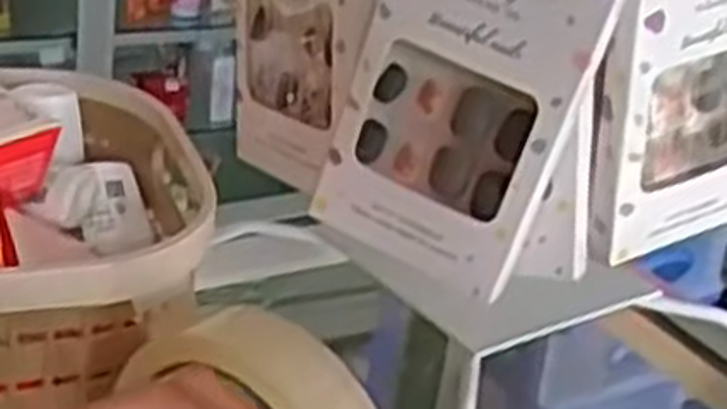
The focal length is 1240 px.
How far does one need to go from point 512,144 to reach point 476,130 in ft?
0.042

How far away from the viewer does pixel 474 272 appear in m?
0.407

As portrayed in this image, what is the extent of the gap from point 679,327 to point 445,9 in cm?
24.3

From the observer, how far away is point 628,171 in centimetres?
42.6

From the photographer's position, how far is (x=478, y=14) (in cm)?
37.8

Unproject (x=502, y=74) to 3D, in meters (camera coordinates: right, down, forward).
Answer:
(0.042, -0.040, 0.383)

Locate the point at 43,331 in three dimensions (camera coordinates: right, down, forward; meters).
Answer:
(-0.099, 0.039, 0.379)

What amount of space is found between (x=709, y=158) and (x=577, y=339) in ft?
0.955

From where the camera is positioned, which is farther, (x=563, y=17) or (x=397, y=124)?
(x=397, y=124)

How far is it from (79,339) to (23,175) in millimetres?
80

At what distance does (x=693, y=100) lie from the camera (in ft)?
1.427

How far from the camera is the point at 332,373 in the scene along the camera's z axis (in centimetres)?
35.5

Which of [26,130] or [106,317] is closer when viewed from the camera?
[106,317]

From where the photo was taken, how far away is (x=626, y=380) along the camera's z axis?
0.750 metres

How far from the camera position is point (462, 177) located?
1.326 ft

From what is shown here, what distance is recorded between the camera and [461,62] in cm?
38.7

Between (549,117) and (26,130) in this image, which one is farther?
(26,130)

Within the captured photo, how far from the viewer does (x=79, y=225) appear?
0.461m

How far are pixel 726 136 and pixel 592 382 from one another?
0.320 m

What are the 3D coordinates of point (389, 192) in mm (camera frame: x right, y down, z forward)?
(8, -4, 410)
